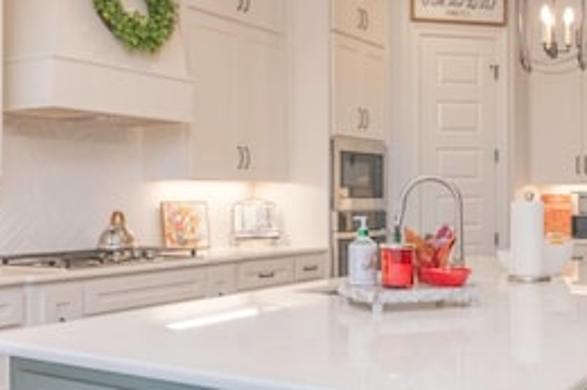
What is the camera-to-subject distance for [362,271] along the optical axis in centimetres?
228

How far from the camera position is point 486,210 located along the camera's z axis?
18.8 feet

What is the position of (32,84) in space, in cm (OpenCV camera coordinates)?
(-111, -48, 358)

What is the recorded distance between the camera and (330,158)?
5010 millimetres

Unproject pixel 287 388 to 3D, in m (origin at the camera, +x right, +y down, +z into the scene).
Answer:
(-0.01, 0.32, 1.35)

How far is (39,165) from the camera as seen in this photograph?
4.04m

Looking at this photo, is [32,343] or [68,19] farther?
[68,19]

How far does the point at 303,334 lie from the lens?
1785mm

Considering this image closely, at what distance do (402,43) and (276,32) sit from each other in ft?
3.50

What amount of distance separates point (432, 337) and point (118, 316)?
31.7 inches

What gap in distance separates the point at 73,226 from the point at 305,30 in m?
1.88

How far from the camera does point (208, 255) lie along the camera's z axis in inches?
170

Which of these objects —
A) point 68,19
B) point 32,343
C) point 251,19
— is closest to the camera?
point 32,343

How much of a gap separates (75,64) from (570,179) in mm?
3808

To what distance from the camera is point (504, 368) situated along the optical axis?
1434 mm

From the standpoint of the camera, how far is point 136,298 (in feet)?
12.3

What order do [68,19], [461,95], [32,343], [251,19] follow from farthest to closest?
1. [461,95]
2. [251,19]
3. [68,19]
4. [32,343]

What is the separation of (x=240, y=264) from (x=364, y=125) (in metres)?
1.52

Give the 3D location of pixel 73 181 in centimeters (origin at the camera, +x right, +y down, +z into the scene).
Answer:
(-110, -7, 420)

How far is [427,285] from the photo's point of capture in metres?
2.28

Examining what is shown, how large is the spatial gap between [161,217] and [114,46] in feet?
3.87

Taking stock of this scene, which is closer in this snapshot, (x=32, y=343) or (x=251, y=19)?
(x=32, y=343)

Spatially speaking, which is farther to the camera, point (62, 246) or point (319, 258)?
point (319, 258)
